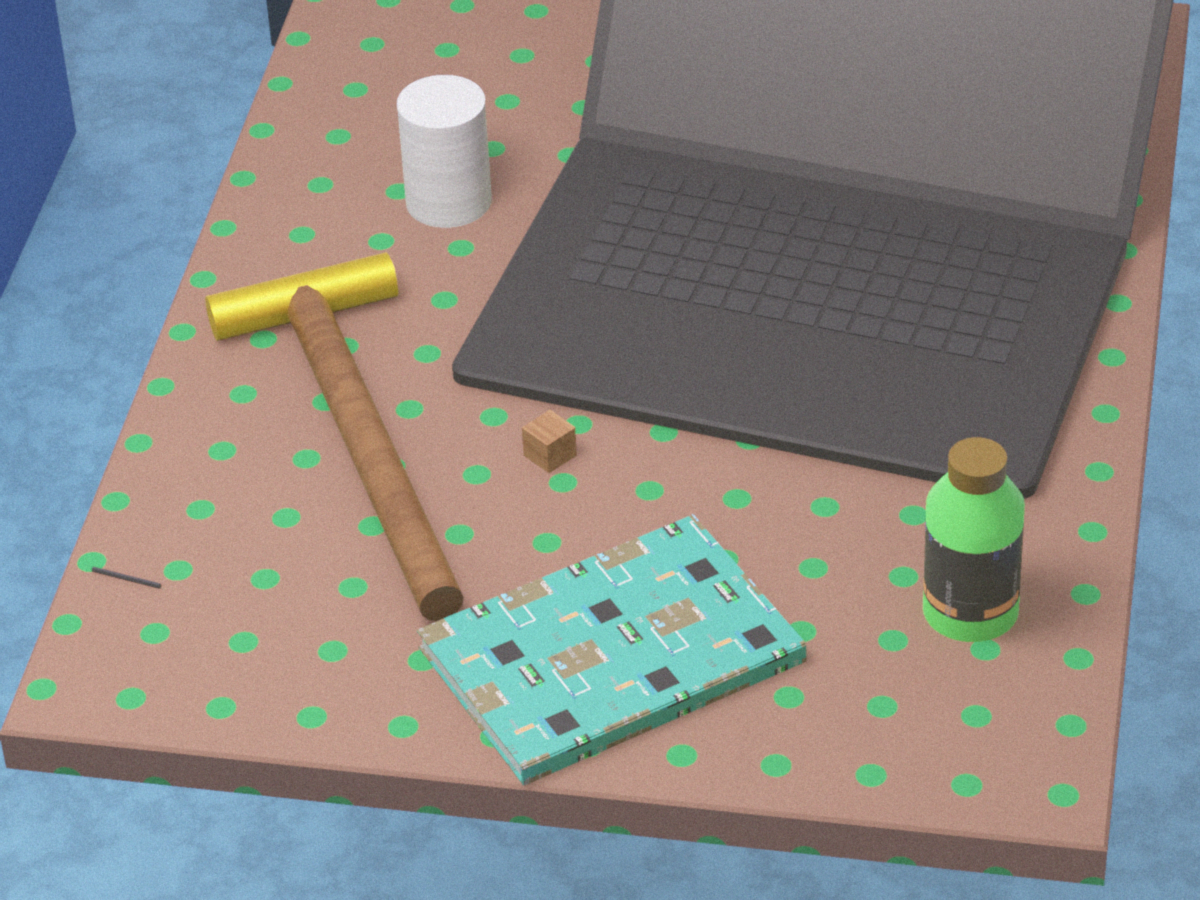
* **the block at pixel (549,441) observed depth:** 2.07 metres.
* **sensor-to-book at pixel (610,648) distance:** 1.96 metres.
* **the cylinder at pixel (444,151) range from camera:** 2.21 metres.
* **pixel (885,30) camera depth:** 2.23 metres.
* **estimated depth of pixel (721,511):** 2.06 metres.
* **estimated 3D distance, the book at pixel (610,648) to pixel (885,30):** 0.48 metres.
